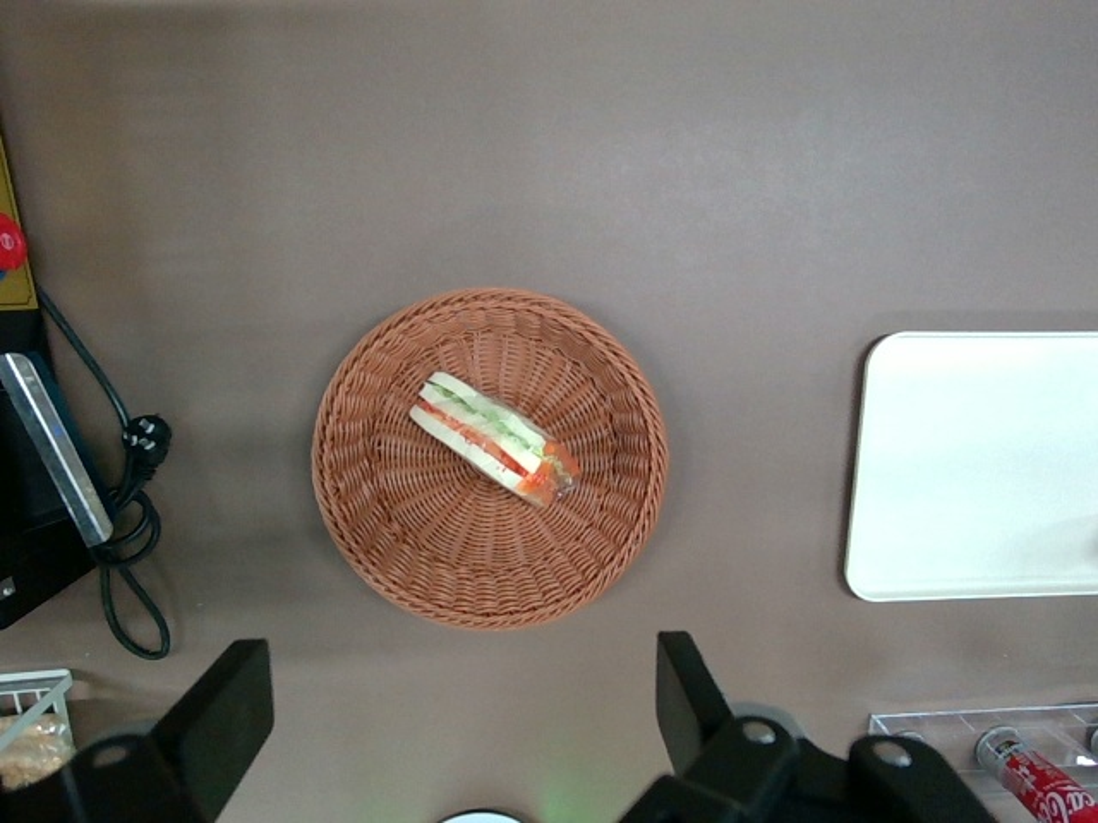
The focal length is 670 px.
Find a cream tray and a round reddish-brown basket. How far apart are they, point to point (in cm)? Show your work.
Cream tray: pixel (980, 463), depth ≈ 63.9 cm
Round reddish-brown basket: pixel (397, 513), depth ≈ 59.8 cm
Offset in the image plane ≈ 55.5 cm
Depth offset = 63.9 − 59.8 = 4.1 cm
Distance = √(offset in the image plane² + depth offset²) = √(55.5² + 4.1²) = 55.7 cm
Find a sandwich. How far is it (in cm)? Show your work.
Position in the image: (496, 438)
Edge pixels: (476, 466), (515, 412)
Span in pixels = √((515 − 476)² + (466 − 412)²) = 67 px
Real span ≈ 5.0 cm
Distance = focal length × real span / span in pixels = 670 × 5.0 / 67 = 50.0 cm
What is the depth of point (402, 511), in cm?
59.8
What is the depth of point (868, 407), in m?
0.618
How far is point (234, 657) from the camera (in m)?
0.131
